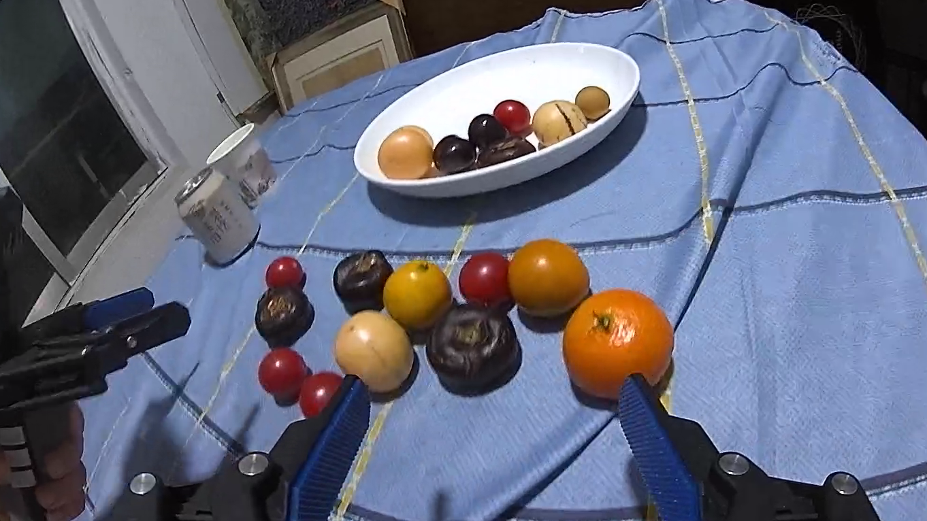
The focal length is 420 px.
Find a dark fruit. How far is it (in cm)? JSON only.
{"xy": [471, 347], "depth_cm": 18.7}
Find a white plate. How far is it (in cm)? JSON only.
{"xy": [462, 101], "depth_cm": 42.2}
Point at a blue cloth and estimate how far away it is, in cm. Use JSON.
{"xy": [800, 285], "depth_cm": 16.6}
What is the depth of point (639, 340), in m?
0.15
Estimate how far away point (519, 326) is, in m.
0.21
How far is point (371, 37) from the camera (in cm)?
125.6
